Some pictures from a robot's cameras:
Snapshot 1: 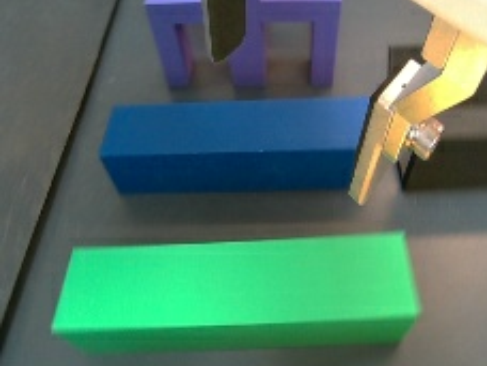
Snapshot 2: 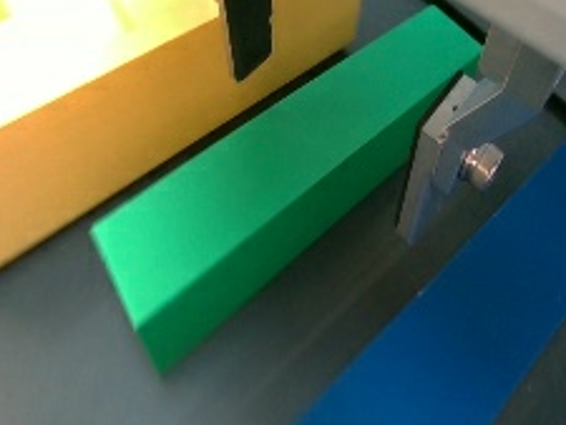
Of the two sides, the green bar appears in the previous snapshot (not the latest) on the right.
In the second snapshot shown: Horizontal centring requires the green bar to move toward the right.
